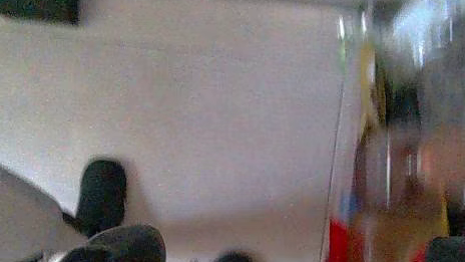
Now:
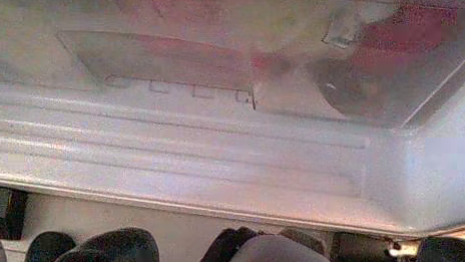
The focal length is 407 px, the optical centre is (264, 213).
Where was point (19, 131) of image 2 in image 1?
out of view
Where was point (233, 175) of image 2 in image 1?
out of view
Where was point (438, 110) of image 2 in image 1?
out of view
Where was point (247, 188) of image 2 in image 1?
out of view
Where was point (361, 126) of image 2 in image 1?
out of view
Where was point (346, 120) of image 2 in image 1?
out of view
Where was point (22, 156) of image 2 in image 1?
out of view
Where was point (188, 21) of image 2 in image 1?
out of view
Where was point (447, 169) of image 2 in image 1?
out of view
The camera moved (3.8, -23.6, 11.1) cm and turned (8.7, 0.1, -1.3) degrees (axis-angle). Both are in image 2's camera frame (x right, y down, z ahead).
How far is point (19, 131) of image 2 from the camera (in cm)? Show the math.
Match in image 1: out of view, so can't triangulate
Estimated depth ≈ 47.4 cm
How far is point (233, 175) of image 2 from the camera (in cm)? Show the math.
Match in image 1: out of view, so can't triangulate
Estimated depth ≈ 46.5 cm
